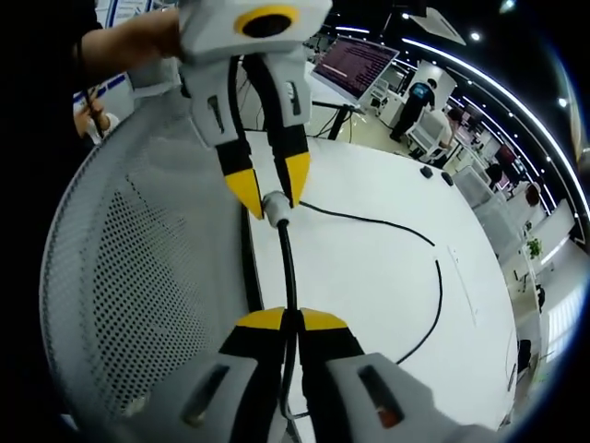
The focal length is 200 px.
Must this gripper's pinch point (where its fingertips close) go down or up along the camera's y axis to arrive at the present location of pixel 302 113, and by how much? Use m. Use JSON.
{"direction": "up", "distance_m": 0.137}

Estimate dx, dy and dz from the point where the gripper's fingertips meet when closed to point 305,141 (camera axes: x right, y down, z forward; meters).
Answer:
(0.003, -0.121, 0.005)

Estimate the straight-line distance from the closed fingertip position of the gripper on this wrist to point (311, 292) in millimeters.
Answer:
171

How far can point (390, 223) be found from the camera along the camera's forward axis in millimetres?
441

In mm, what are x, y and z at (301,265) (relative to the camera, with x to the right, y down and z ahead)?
(10, 67, 312)

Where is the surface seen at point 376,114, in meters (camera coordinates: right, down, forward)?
(1.866, -2.511, 3.698)

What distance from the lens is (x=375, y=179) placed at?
21.34 inches

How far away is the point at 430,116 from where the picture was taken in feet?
6.147

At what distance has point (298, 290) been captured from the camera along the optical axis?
0.285 metres

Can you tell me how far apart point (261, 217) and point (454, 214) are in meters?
0.853

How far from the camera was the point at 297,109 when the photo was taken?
0.116m

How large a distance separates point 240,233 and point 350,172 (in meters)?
0.358

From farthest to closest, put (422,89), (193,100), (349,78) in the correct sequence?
(422,89), (349,78), (193,100)

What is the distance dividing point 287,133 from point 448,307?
518mm

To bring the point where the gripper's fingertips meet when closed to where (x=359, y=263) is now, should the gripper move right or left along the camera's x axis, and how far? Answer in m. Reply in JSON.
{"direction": "right", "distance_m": 0.117}

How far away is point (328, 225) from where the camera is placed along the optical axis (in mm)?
379

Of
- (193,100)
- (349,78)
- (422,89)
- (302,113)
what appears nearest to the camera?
(193,100)

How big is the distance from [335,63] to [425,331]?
0.862m

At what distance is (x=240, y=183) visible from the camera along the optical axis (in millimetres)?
124

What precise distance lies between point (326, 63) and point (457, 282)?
0.886 metres

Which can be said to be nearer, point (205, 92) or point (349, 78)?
point (205, 92)

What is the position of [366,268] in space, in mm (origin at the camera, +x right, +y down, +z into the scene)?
(134, 83, 344)

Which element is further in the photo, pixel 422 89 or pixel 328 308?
pixel 422 89

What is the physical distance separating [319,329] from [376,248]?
33.6cm

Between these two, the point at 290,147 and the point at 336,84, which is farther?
the point at 336,84

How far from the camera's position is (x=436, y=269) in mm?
402

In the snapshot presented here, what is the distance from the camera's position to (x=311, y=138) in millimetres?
573
